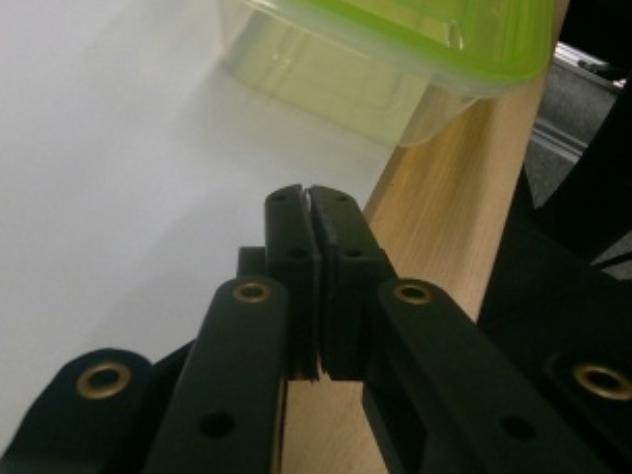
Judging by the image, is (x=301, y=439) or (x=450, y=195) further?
(x=450, y=195)

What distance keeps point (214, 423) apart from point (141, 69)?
152 millimetres

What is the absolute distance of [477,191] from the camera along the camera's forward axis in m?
0.200

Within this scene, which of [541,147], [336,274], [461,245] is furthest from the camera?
[541,147]

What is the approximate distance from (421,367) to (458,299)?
11.7 centimetres

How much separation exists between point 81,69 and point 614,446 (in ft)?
0.593

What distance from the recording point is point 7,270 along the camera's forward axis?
0.123 metres

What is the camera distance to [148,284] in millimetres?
128

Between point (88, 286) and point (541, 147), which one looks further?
point (541, 147)

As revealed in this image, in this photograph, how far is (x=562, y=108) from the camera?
118.8cm

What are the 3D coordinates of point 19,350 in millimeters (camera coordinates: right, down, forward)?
(-75, 29, 107)

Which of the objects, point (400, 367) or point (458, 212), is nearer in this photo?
point (400, 367)

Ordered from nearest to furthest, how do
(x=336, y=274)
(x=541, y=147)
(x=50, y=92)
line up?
(x=336, y=274) → (x=50, y=92) → (x=541, y=147)

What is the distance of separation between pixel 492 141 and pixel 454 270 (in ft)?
0.249

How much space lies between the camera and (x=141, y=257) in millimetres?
137

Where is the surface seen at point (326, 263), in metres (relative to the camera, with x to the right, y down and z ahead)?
(0.002, 0.005, 0.090)

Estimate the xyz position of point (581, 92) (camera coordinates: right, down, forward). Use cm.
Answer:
(69.7, -38.4, 124.8)

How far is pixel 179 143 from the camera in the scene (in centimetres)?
15.7

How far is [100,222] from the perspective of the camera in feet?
0.451

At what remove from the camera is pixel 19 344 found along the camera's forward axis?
10.9 centimetres

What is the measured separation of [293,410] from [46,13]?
0.562 feet

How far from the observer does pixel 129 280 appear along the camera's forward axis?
0.436 ft
